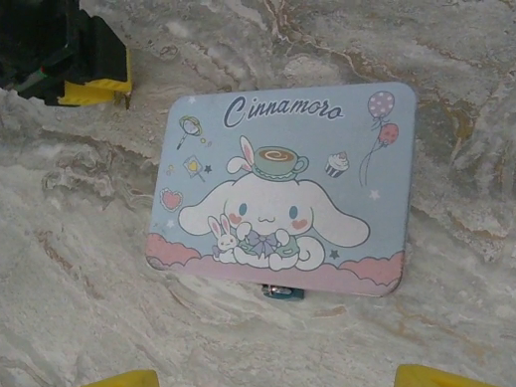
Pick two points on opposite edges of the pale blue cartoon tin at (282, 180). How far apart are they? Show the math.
True span ≈ 12.6 cm
Opposite edges: (272, 283), (291, 90)
Span in pixels = √((291 − 272)² + (283 − 90)²) = 194 px
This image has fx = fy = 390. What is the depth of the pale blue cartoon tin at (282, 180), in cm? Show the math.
Depth = focal length × true span / span in pixels = 390 × 12.6 / 194 = 25.3 cm
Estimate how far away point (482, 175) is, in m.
0.277
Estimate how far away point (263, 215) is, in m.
0.247
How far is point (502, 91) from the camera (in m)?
0.281
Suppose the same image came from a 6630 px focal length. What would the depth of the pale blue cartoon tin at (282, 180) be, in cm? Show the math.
Depth = focal length × true span / span in pixels = 6630 × 12.6 / 194 = 430.6 cm
